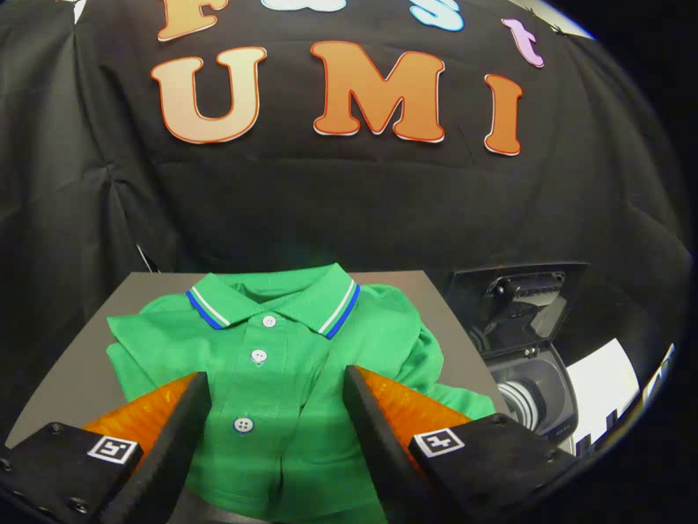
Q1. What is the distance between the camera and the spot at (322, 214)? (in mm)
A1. ~865 millimeters.

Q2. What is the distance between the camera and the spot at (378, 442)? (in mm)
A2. ~84 millimeters.

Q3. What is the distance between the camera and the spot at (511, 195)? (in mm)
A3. ~897 millimeters.

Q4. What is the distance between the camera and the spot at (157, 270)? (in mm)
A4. ~891 millimeters.

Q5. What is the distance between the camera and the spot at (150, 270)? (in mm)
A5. ~863 millimeters.

